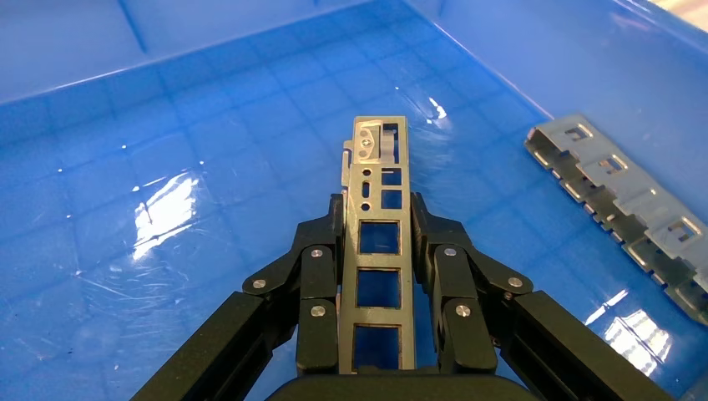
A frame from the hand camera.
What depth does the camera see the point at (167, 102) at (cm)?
20.1 cm
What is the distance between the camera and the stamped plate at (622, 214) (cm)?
16.4 cm
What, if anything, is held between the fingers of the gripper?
The gripper is holding a narrow metal piece with rectangular cutouts.
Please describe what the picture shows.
A black gripper holds a narrow metal part with rectangular openings above a blue plastic bin, in which another silver-coloured metal part lies to the right.
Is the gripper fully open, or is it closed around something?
Closed around an object
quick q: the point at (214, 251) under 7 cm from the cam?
no
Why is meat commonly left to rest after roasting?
Resting helps the meat retain its juices when it is carved.
